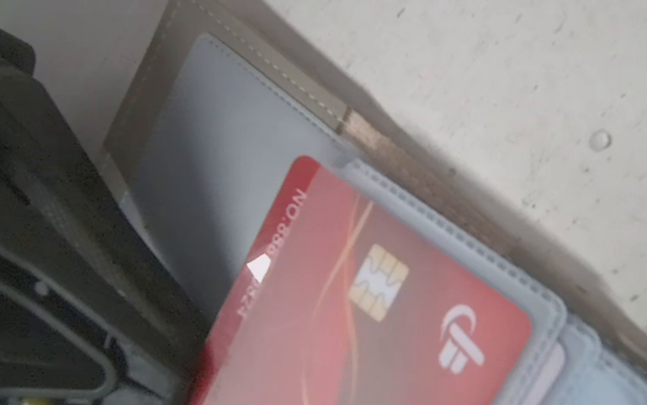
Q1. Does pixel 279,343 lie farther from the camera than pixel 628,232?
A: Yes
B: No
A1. A

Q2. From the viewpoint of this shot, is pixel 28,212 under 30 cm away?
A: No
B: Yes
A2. B

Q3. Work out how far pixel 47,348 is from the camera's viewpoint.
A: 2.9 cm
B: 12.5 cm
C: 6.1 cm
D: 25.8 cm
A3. B

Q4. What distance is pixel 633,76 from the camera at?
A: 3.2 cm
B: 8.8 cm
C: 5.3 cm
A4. B

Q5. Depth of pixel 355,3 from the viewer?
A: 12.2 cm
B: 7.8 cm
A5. A

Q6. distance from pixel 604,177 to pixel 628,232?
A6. 0.9 cm

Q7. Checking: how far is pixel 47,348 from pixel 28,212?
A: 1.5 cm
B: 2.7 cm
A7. B

